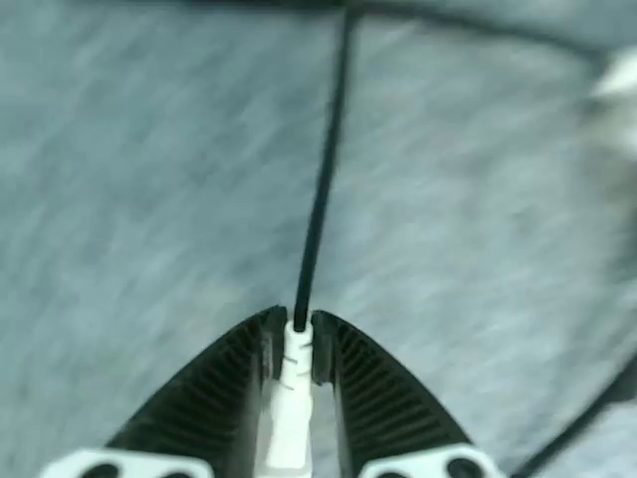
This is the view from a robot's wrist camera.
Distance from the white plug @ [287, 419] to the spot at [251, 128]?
around 8 cm
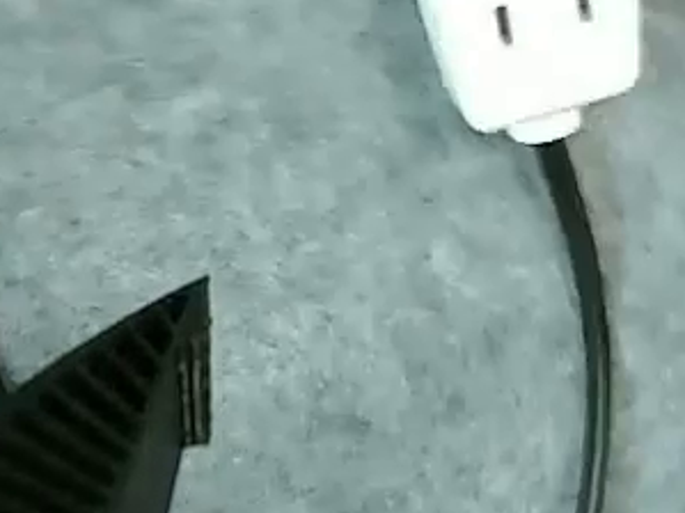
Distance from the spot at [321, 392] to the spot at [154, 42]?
around 8 cm
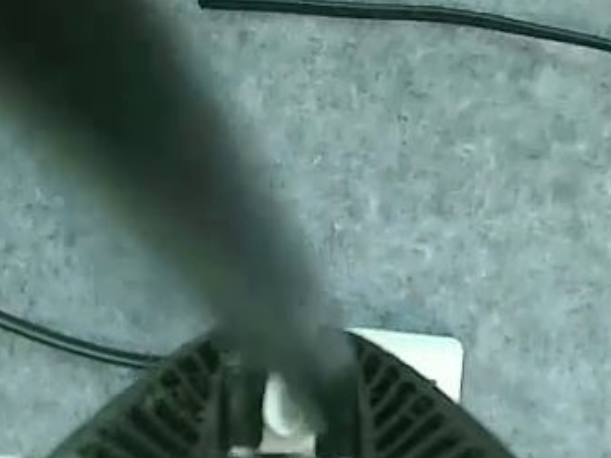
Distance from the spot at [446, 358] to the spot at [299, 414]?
around 13 cm
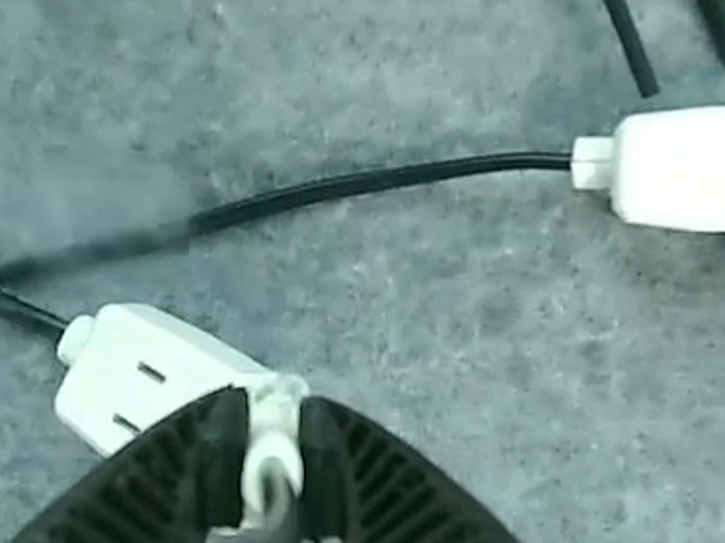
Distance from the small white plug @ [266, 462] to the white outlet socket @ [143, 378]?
around 6 cm
